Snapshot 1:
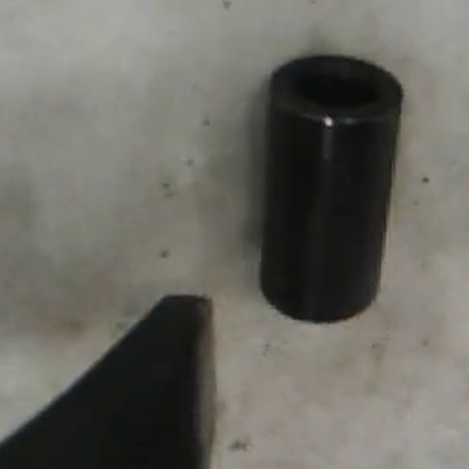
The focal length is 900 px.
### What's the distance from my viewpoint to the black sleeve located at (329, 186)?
4.7 inches

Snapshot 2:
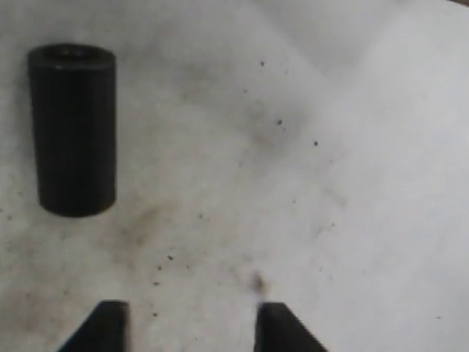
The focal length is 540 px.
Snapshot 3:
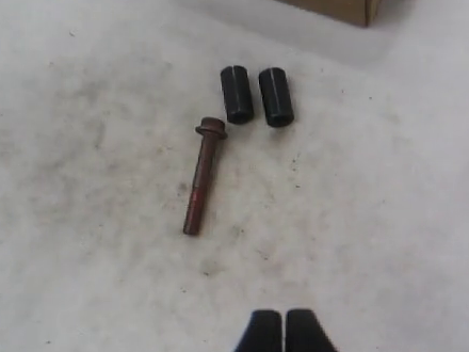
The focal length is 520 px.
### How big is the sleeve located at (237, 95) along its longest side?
1.4 inches

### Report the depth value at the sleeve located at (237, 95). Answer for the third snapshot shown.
12.9 inches

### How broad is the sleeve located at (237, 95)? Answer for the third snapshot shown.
0.7 inches

